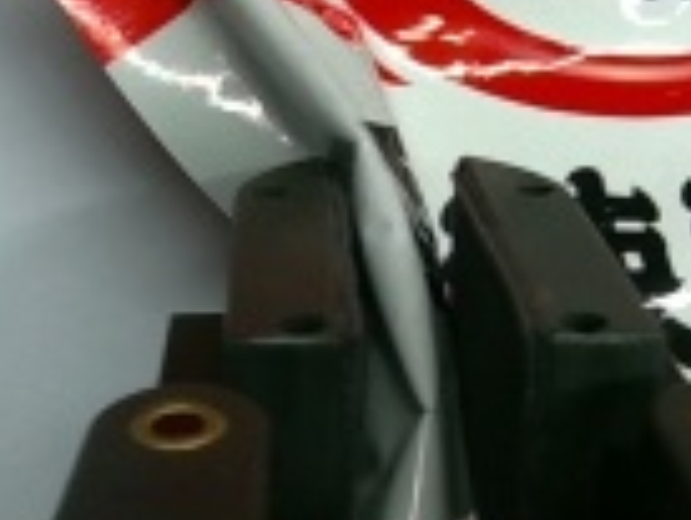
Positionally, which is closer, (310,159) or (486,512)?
(486,512)

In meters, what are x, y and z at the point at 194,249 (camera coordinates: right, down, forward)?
(-0.017, -0.001, 0.119)

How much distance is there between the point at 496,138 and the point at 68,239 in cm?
4.7

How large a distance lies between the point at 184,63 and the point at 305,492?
0.047m

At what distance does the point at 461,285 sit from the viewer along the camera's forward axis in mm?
96

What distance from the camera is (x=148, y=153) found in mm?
121

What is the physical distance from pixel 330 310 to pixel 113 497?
0.074 ft

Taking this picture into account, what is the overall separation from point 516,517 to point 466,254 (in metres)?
0.025

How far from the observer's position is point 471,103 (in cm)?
11.9

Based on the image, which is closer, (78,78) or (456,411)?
(456,411)

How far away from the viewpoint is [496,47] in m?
0.122

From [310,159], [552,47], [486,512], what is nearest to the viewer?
[486,512]

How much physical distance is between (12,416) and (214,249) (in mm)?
28

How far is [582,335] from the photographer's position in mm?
76

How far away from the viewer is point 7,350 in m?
0.112

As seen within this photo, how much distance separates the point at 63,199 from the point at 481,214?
0.048 metres

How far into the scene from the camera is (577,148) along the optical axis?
11.9 centimetres

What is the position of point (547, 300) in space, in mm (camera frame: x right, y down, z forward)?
(15, 3, 80)

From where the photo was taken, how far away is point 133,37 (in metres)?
0.104

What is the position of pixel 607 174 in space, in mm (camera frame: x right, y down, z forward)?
(28, -9, 118)

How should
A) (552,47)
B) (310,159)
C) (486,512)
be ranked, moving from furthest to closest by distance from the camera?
(552,47)
(310,159)
(486,512)

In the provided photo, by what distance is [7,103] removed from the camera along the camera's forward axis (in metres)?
0.119
